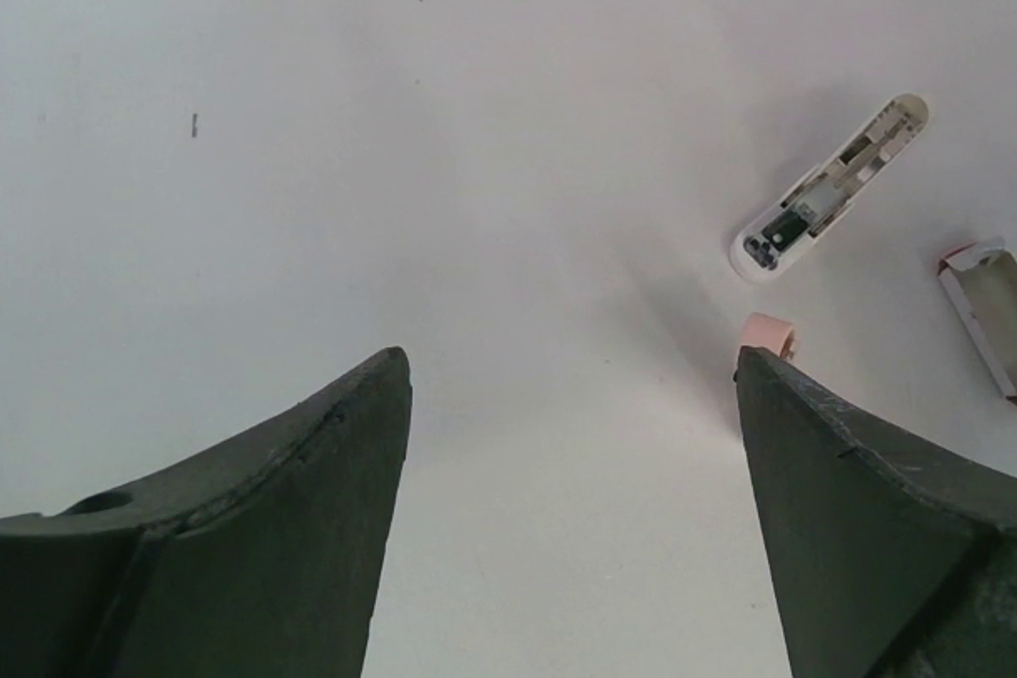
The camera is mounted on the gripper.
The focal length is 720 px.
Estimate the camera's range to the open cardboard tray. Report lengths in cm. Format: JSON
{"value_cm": 35}

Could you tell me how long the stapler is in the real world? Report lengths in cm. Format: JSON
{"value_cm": 11}

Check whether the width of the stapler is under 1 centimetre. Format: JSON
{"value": false}

